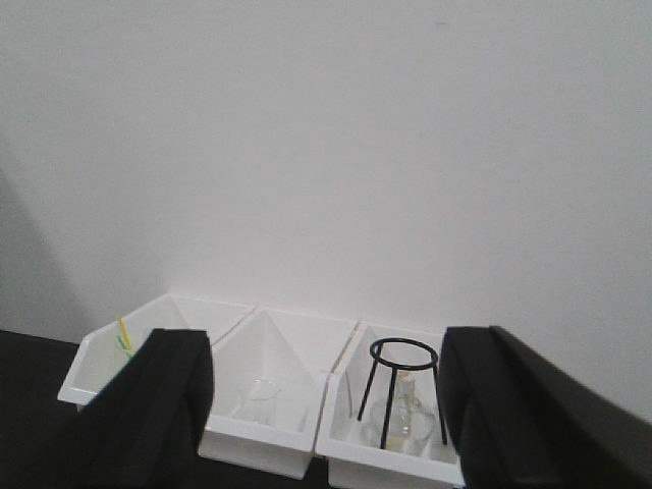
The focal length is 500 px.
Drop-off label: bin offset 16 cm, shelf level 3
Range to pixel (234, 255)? around 0.765 metres
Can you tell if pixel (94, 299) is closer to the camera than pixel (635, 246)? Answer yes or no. no
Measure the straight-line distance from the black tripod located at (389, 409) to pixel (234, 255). around 0.333 metres
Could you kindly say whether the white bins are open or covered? They are open.
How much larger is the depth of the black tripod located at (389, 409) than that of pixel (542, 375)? around 0.471 metres
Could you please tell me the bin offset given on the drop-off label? The bin offset is 16 cm.
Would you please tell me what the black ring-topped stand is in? The black ring-topped stand is in the rightmost white bin.
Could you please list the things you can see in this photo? There are white open bins, a black tripod stand with a ring top, clear glassware, a thin yellow and green item, and two dark gripper fingers.
